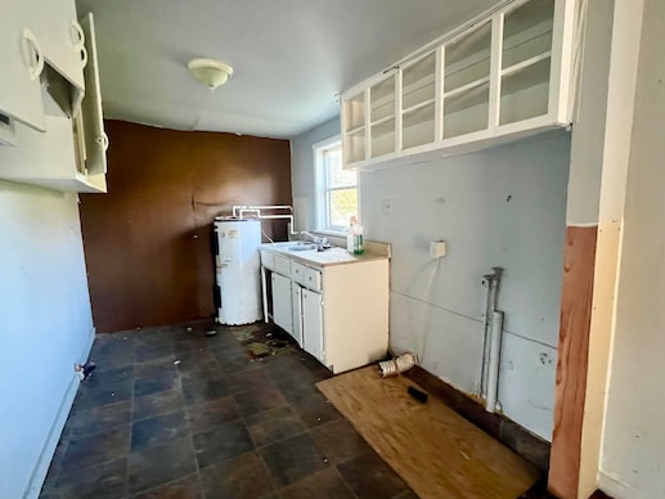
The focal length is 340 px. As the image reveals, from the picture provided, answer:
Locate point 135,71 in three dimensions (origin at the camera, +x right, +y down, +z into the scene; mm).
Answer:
(-1301, -1178, 2311)

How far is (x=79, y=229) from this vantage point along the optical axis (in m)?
3.40

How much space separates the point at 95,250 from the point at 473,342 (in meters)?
3.71

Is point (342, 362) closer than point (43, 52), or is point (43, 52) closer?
point (43, 52)

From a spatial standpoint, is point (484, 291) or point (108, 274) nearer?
point (484, 291)

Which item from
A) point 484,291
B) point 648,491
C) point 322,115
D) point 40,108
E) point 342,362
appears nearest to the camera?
point 40,108

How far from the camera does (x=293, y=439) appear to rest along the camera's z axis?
1971mm

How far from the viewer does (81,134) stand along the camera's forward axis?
5.09 feet

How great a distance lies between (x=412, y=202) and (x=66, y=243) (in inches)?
110

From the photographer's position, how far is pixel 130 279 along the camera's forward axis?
378cm

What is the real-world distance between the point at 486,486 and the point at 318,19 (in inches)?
94.9

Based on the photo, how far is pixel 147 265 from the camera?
12.6 ft

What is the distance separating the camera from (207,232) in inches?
163

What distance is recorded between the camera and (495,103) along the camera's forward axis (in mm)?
1544

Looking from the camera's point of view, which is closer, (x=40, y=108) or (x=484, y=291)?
(x=40, y=108)

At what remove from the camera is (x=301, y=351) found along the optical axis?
10.3 ft

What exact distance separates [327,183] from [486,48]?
2337 millimetres

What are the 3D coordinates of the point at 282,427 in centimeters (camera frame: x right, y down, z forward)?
(-30, 109, 207)

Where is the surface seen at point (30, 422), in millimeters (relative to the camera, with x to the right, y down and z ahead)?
(-1431, 823, 1641)

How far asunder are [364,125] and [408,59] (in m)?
0.54

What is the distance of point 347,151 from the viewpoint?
2697 millimetres

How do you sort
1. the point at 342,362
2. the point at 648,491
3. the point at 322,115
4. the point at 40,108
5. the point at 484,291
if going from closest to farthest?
the point at 40,108 → the point at 648,491 → the point at 484,291 → the point at 342,362 → the point at 322,115

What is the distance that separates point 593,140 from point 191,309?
4.03m
